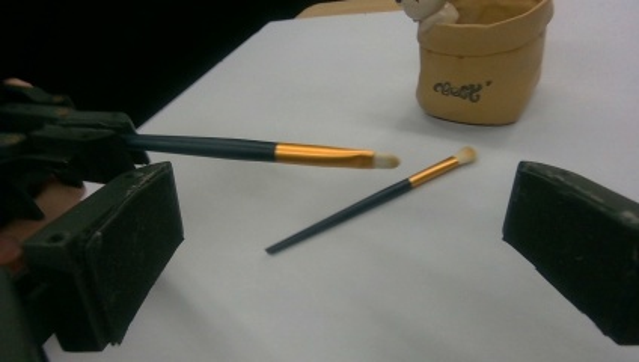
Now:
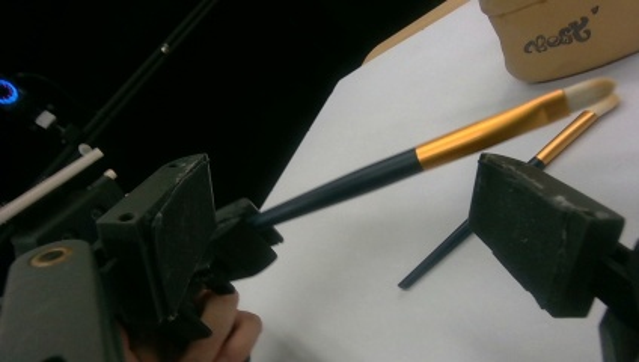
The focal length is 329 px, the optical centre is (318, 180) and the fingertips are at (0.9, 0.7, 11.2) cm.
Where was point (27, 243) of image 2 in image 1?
out of view
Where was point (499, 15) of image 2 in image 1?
[427, 50]
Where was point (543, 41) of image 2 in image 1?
[448, 87]
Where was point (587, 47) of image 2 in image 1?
[473, 107]
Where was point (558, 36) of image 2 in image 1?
[459, 90]
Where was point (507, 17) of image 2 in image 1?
[432, 54]
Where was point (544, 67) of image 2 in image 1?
[441, 107]
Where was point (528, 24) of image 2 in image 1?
[443, 69]
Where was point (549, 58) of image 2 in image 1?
[447, 102]
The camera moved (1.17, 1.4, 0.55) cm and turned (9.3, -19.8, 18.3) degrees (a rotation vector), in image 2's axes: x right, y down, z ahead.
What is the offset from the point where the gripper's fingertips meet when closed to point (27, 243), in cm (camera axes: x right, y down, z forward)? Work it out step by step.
Match in image 1: out of view, so can't triangulate
Estimated depth: about 15.4 cm
Right of the camera: about -13.8 cm
Down from the camera: about 3.0 cm
From the fingertips = (right, down, depth) - fingertips = (-13.8, 3.0, 15.4) - (0.9, 0.7, 11.2) = (-14.7, 2.3, 4.2) cm
Between the fingers? no
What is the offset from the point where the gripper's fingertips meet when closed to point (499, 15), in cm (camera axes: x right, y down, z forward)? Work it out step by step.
Match in image 1: (427, 50)
Lens distortion: small
Without the rotation = (427, 50) rotated by (-9.3, 19.8, -18.3) degrees = (514, 43)
Disparity in y = 43 - 15 = 28 px
Pixels from centre = 43 - 180 = -137 px
Depth = (focal length * move down - pixels from centre * move ahead) / disparity = (329 * 1.4 - (-137) * 0.55) / 28 = (460.6 - (-75.35)) / 28 = 535.95 / 28 = 19.1 cm
Right of the camera: about 10.6 cm
Down from the camera: about -9.7 cm
From the fingertips = (right, down, depth) - fingertips = (10.6, -9.7, 19.1) - (0.9, 0.7, 11.2) = (9.7, -10.4, 7.9) cm
Between the fingers? no
